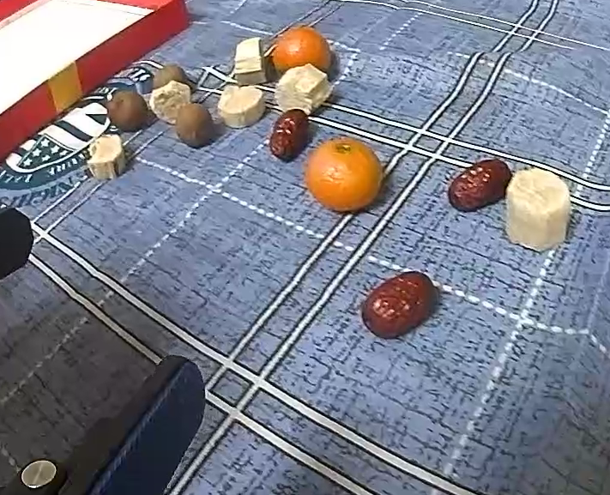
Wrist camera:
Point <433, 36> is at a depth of 33.2 cm.
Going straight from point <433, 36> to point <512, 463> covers 28.5 cm.
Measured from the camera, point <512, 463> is 14.6 cm away.
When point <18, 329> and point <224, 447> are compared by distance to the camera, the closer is point <224, 447>.
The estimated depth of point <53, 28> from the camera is 45.1 cm.
